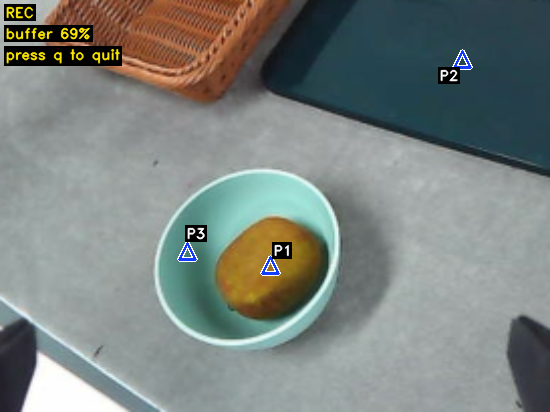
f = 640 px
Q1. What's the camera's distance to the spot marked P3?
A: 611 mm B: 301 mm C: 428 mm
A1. C

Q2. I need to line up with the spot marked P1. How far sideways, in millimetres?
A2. Left by 2 mm.

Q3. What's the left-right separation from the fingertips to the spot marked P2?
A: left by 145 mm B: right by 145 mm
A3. B

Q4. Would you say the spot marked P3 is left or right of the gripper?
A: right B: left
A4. B

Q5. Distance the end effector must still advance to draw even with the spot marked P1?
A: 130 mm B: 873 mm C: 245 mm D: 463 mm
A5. C

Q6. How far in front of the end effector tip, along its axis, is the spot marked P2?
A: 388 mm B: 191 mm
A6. A

